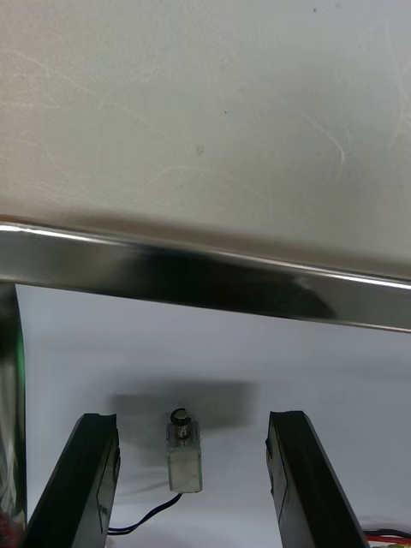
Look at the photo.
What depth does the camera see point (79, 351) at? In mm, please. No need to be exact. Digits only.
100

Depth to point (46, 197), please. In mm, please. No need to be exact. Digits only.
85

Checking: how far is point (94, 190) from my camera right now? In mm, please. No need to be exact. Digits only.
85

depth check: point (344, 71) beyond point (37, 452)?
No

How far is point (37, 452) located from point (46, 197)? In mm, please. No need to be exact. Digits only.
88

